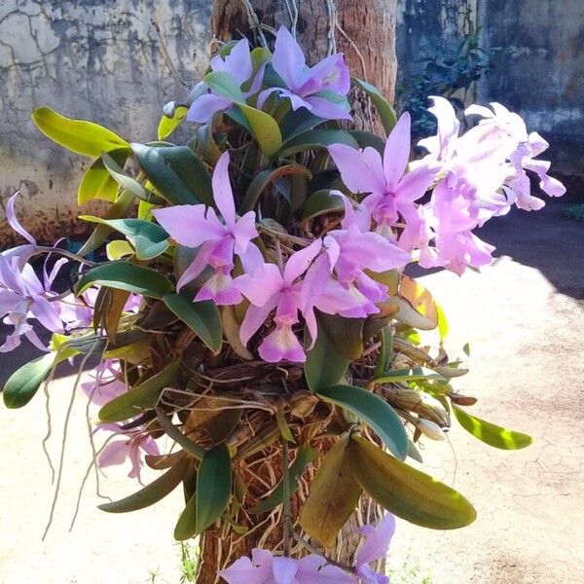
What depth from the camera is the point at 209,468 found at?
22.5 inches

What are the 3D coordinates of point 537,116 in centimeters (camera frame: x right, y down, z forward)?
(182, -130, 503)

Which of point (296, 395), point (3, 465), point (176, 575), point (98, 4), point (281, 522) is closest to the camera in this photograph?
point (296, 395)

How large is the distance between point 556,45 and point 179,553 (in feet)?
15.1

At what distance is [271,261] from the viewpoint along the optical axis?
54cm

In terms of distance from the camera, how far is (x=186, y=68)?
12.8 feet

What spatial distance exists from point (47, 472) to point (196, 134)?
155 cm

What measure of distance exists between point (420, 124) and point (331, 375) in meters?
4.26

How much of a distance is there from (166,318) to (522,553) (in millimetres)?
1293

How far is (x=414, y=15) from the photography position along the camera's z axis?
487 centimetres

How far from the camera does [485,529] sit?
1633 millimetres

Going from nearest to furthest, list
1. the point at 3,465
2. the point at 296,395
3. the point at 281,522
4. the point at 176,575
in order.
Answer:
the point at 296,395
the point at 281,522
the point at 176,575
the point at 3,465

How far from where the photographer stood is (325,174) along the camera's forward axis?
59 cm

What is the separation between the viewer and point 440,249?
542mm

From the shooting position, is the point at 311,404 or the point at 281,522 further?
the point at 281,522

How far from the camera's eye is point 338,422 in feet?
2.03

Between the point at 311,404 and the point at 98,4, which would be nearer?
the point at 311,404

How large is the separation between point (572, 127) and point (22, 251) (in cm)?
494

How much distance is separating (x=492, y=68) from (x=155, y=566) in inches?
182

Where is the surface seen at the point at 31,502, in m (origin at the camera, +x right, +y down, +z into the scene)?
(-0.68, 0.55, 1.77)

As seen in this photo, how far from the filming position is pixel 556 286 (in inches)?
126

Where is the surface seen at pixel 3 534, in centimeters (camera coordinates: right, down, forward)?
(-70, 59, 166)

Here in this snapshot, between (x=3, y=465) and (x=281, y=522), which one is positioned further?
(x=3, y=465)
